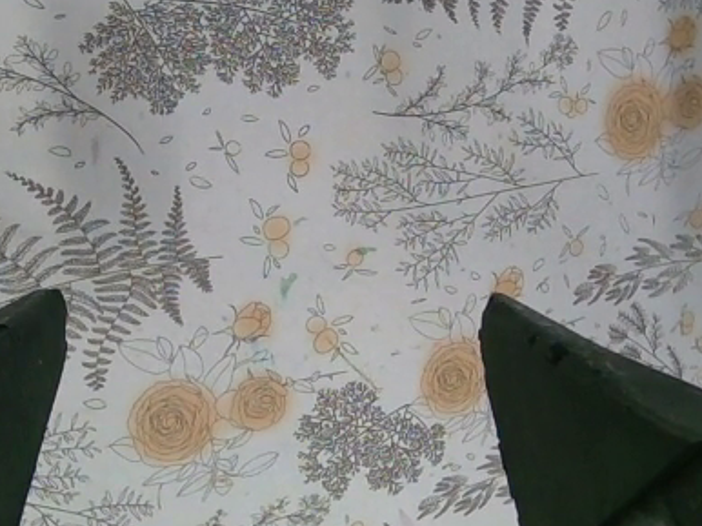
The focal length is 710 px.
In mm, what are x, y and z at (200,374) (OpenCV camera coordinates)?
(-68, 50, 319)

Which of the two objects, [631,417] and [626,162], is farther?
[626,162]

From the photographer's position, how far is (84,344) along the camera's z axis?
29.4 centimetres

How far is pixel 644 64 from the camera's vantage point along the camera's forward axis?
0.396 meters

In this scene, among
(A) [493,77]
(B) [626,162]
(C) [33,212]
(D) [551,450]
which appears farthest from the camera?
(B) [626,162]

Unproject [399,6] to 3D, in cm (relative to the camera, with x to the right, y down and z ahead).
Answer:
(2.2, -12.0, 32.7)

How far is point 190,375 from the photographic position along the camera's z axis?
31.7cm

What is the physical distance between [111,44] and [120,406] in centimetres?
15.5

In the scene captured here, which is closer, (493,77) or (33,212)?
(33,212)

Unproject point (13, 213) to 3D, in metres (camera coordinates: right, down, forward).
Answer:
(-0.136, -0.020, 0.272)

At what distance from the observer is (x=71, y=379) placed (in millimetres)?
295

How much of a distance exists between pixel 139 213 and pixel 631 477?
0.794 ft

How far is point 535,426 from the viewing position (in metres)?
0.121

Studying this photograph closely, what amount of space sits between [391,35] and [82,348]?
0.198 m

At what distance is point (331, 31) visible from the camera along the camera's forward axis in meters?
0.315

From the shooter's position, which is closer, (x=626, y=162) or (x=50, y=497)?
(x=50, y=497)

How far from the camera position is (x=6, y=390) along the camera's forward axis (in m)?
0.113

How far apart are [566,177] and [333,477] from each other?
19.7 centimetres

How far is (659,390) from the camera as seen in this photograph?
0.097 metres

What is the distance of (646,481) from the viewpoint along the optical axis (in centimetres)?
8.8

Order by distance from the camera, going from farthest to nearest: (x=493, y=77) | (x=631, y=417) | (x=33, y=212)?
1. (x=493, y=77)
2. (x=33, y=212)
3. (x=631, y=417)

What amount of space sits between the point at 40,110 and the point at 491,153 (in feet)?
0.710

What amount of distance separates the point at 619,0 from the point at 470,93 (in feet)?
0.342
